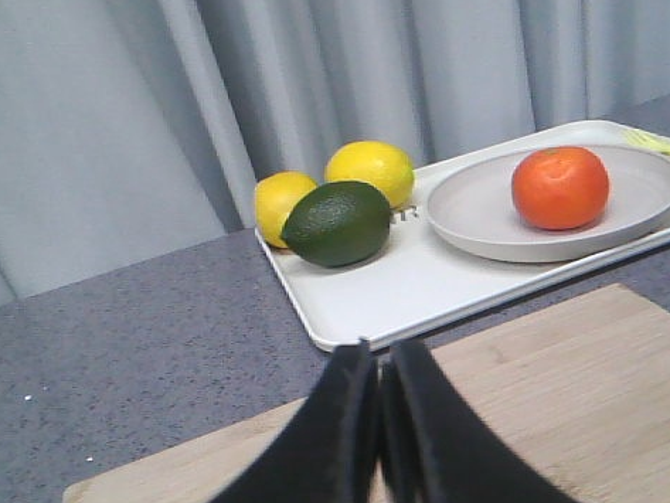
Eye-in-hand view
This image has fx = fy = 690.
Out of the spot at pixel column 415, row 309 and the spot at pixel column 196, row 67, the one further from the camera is the spot at pixel column 196, row 67.
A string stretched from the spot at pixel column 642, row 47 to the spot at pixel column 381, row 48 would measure 332 mm.
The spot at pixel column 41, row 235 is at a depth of 622 mm.
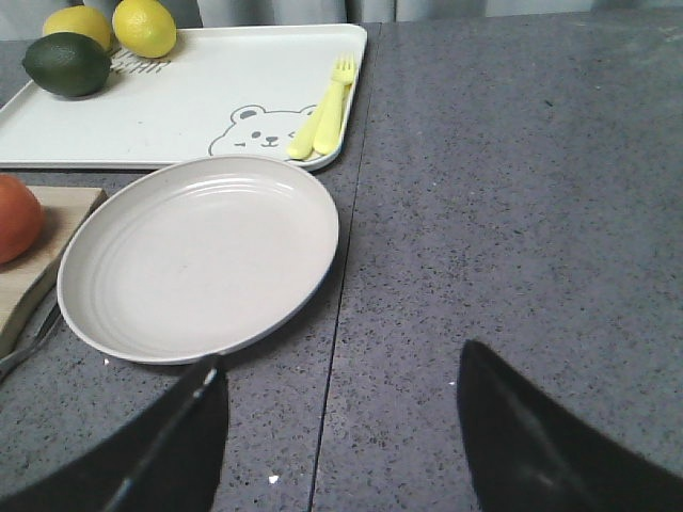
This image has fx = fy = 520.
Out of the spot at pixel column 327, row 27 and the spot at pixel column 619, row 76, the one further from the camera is the spot at pixel column 327, row 27.
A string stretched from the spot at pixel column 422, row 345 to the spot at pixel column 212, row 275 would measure 160 mm.
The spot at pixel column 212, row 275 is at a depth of 385 mm.
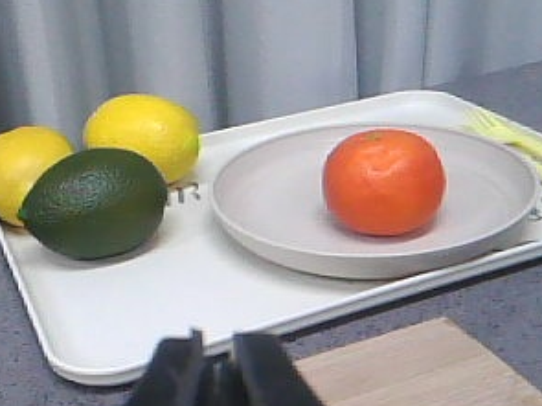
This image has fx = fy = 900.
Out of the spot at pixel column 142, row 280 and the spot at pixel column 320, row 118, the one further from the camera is the spot at pixel column 320, row 118.
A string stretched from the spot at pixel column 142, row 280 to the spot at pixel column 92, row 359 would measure 78 mm.
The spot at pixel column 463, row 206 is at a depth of 572 mm.
